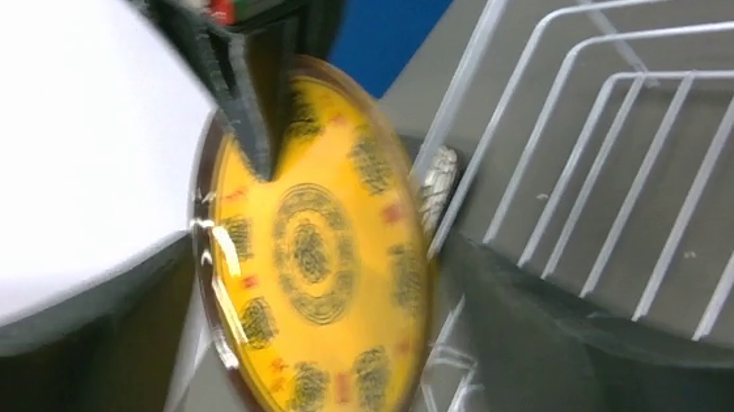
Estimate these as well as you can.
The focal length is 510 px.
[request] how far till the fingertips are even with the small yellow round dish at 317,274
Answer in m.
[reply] 0.018
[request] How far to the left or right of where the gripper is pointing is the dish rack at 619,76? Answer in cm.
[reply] 20.2 right
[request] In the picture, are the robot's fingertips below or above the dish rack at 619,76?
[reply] Below
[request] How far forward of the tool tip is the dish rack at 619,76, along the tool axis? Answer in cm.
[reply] 19.8
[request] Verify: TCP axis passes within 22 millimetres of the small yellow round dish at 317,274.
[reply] Nope
